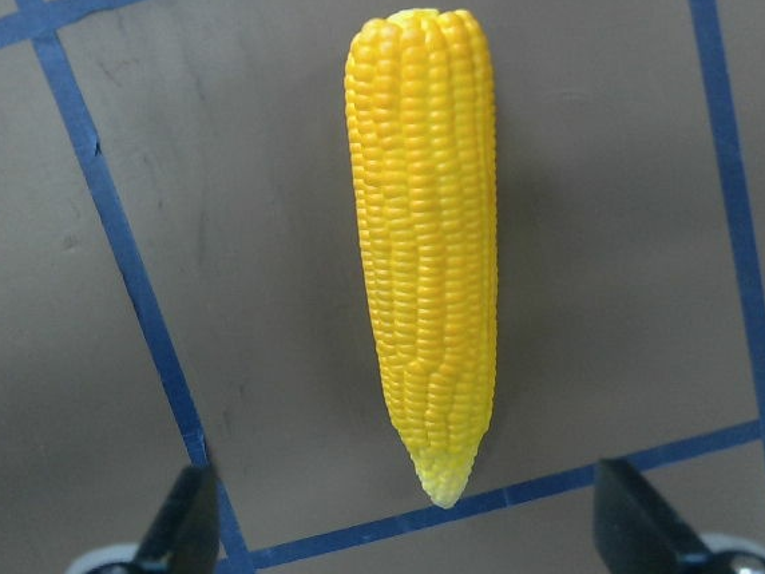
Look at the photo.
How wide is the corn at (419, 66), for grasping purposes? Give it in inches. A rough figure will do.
2 inches
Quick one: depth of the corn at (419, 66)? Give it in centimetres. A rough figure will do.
Approximately 19 centimetres.
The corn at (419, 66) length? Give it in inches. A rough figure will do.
I'd say 7 inches.
